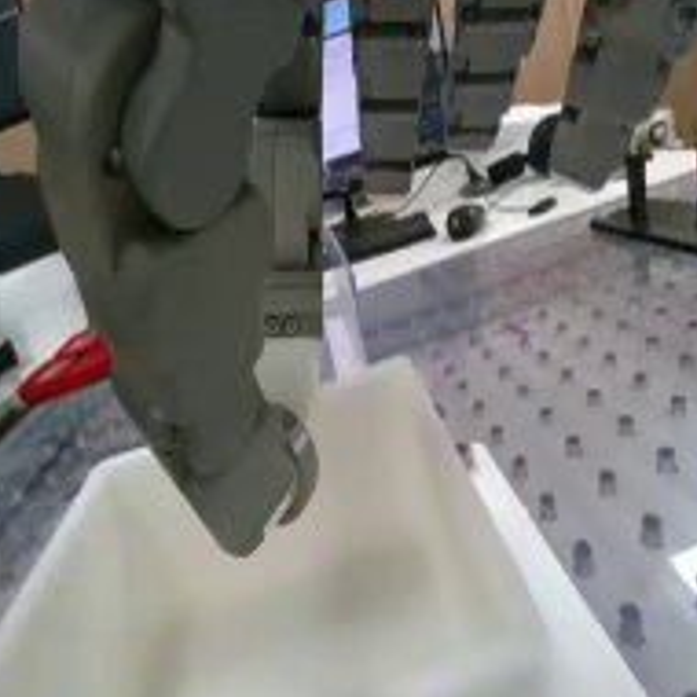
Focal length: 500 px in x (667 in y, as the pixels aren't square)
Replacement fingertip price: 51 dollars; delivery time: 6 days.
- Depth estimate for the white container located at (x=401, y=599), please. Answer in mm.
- 166mm.
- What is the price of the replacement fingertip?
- The replacement fingertip costs 51 dollars.
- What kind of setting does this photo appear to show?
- An indoor workspace or lab
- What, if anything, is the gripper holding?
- Nothing that can be seen
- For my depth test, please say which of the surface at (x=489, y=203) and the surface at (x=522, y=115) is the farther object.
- The surface at (x=522, y=115).
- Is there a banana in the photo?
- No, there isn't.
